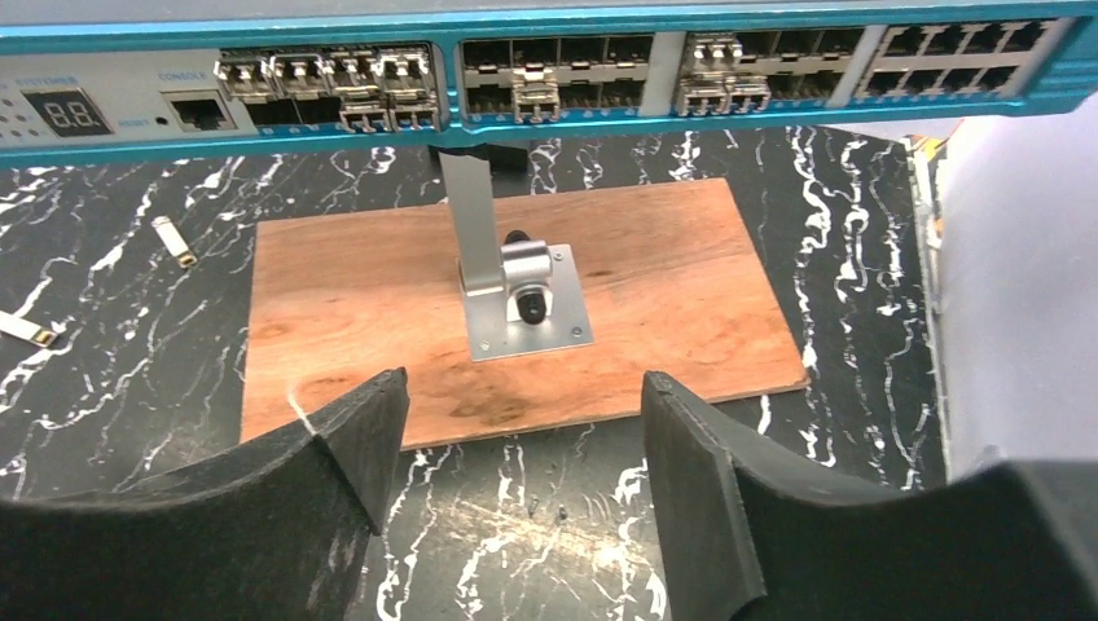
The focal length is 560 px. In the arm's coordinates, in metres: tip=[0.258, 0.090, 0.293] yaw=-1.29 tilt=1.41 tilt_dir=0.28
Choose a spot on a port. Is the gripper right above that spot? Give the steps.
Port: pixel (200, 110)
Where the gripper would land: (521, 549)
Offset right in the image ≈ -0.097 m
Offset up in the image ≈ 0.078 m
Image right, in the arm's axes = (cos(yaw), sin(yaw)) = (cos(-1.29), sin(-1.29)) = (0.277, -0.961)
Image up, in the arm's axes = (-sin(yaw), cos(yaw)) = (0.961, 0.277)
Move = offset right × image right + offset up × image up = -0.097 × (0.277, -0.961) + 0.078 × (0.961, 0.277) = (0.048, 0.115) m
Target = tip + move = (0.258, 0.090) + (0.048, 0.115) = (0.306, 0.205) m
Distance to move = √(0.048² + 0.115²) = 0.125 m
Lined up (within 0.02 m)? 0.125 ≥ 0.02, so no
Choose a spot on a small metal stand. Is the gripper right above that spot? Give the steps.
Small metal stand: pixel (523, 304)
Where the gripper would land: (521, 549)
Offset right in the image ≈ 0.000 m
Offset up in the image ≈ 0.161 m
Image right, in the arm's axes = (cos(yaw), sin(yaw)) = (cos(-1.29), sin(-1.29)) = (0.277, -0.961)
Image up, in the arm's axes = (-sin(yaw), cos(yaw)) = (0.961, 0.277)
Move = offset right × image right + offset up × image up = 0.000 × (0.277, -0.961) + 0.161 × (0.961, 0.277) = (0.155, 0.045) m
Target = tip + move = (0.258, 0.090) + (0.155, 0.045) = (0.413, 0.135) m
Distance to move = √(0.155² + 0.045²) = 0.161 m
Lined up (within 0.02 m)? 0.161 ≥ 0.02, so no
